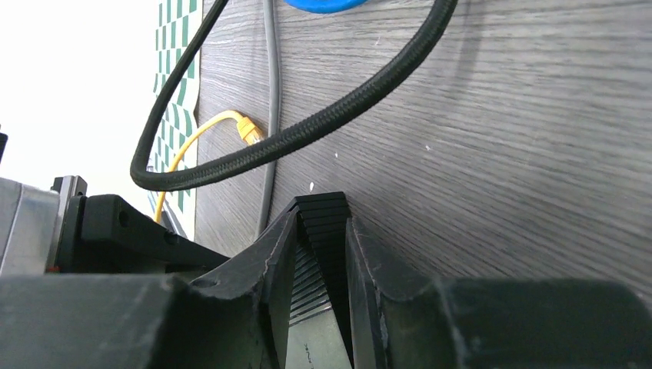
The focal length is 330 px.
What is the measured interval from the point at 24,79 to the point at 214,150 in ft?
1.687

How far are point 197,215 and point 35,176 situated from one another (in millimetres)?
475

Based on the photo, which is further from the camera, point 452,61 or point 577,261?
point 452,61

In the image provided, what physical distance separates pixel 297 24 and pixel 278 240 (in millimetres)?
141

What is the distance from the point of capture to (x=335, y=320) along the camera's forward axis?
13.2 cm

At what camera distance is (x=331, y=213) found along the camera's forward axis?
151mm

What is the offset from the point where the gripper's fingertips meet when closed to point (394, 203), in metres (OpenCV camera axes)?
(0.031, -0.009, -0.012)

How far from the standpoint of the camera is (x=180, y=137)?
45.5cm

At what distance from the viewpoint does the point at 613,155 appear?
7.9cm

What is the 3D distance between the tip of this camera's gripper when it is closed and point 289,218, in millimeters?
20

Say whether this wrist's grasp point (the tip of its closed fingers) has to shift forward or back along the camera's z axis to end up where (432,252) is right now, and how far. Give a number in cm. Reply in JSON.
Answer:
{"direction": "back", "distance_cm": 2.6}

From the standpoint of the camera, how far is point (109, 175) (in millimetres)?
713

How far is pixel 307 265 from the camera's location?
14.3cm

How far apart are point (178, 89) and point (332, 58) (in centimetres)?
35.2

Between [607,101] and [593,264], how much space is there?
0.133 ft

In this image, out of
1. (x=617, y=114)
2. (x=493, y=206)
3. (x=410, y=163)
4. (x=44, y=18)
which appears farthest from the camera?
(x=44, y=18)

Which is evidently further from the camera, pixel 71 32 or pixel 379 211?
pixel 71 32

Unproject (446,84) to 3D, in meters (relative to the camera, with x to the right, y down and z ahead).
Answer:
(0.041, -0.035, 0.116)

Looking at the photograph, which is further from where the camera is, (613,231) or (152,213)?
(152,213)

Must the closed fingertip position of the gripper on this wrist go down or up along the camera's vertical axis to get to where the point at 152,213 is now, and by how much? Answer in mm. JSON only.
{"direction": "down", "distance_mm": 40}

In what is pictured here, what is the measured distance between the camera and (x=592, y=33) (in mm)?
81

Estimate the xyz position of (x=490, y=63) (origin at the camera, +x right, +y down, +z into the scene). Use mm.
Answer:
(50, -38, 102)

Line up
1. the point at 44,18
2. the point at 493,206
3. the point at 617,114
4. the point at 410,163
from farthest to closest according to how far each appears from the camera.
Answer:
the point at 44,18 → the point at 410,163 → the point at 493,206 → the point at 617,114

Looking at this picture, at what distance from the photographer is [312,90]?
18.5 cm

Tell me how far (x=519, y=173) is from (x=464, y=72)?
0.124 feet

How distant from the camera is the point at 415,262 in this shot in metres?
0.130

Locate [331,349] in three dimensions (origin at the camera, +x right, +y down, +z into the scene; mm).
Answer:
(2, 67, 136)
